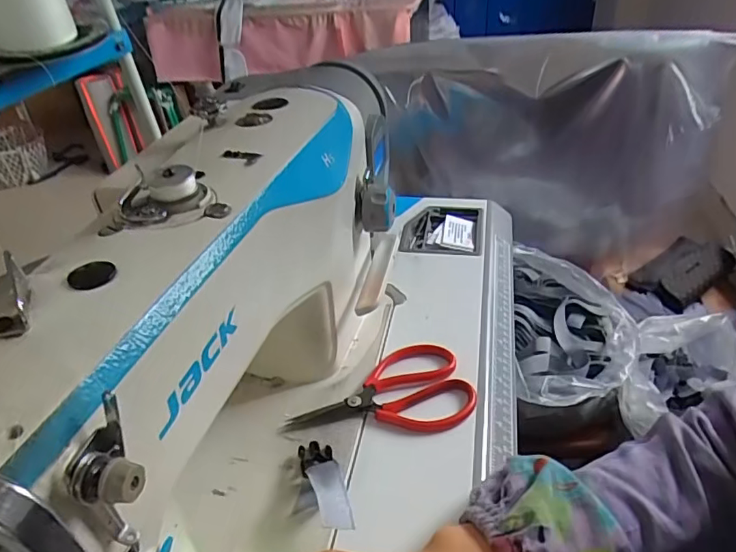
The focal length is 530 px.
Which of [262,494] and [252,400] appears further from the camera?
[252,400]

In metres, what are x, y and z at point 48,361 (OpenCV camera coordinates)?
(-0.118, 0.032, 0.195)

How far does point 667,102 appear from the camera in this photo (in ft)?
2.88

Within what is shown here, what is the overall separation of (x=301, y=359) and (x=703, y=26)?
836 millimetres

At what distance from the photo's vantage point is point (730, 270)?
1.13 m

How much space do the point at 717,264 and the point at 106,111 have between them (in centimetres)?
254.6

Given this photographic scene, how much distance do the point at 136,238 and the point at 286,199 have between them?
0.09 meters

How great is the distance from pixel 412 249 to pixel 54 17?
0.45m

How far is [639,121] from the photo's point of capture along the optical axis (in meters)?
0.90

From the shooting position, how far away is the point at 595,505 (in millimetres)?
311

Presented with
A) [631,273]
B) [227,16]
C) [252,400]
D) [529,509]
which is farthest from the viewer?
[227,16]

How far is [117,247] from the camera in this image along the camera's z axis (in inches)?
10.14

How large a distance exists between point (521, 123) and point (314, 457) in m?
0.88

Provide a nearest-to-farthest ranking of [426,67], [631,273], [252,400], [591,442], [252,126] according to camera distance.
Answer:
[252,126] → [252,400] → [591,442] → [426,67] → [631,273]

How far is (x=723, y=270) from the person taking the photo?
1127 millimetres

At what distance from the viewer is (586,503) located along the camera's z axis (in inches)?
12.29

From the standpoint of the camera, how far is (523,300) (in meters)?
0.81

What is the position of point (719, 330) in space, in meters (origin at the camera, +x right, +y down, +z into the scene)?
(0.550, 0.085, 0.825)

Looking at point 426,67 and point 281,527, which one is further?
point 426,67

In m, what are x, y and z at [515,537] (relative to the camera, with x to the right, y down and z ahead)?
(0.082, 0.145, 0.291)

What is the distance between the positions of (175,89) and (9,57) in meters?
2.17

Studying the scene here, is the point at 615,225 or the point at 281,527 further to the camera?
the point at 615,225

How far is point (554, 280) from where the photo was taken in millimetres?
856
